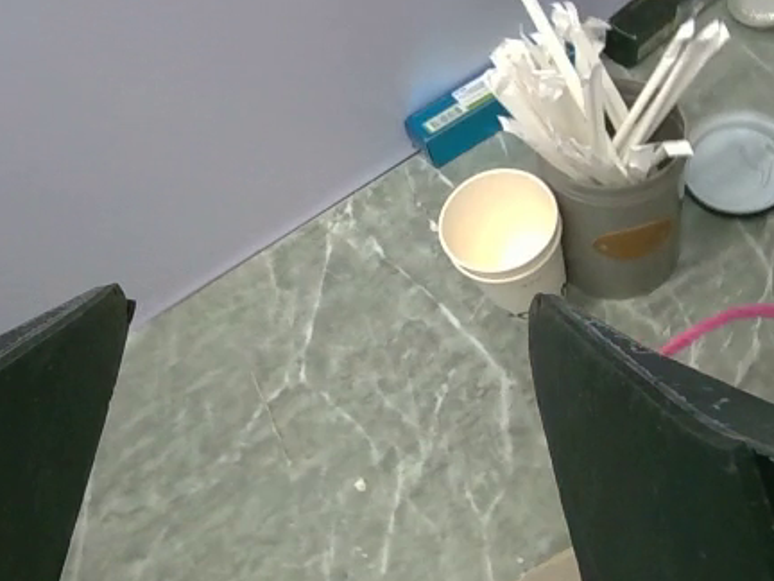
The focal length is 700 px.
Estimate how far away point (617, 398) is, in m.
0.10
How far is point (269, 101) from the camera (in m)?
0.64
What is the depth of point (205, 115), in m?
0.62
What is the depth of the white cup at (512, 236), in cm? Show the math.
True size ≈ 8.3 cm
Endpoints: (457, 267), (558, 211)
Apparent size = √((558 - 457)² + (267 - 211)²) = 115 px
Depth = focal length × true size / apparent size = 700 × 8.3 / 115 = 50.5 cm
